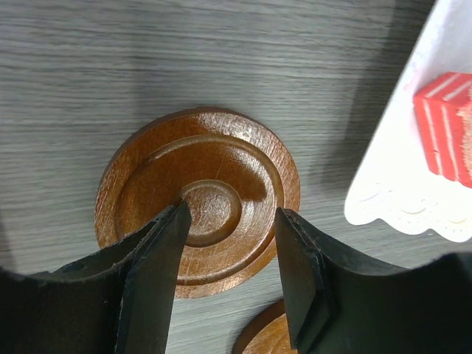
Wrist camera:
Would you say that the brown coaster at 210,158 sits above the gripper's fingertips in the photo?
Yes.

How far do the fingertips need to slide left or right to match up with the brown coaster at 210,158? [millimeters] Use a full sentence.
The TCP must translate sideways to align with the brown coaster at 210,158, by 9 millimeters to the left.

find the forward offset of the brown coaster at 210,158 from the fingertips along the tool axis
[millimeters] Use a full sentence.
Counting only the direction the gripper points, the brown coaster at 210,158 is ahead of the jaw tips by 17 millimeters.

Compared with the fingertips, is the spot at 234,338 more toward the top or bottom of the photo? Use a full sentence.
The spot at 234,338 is closer to the bottom edge than the fingertips.

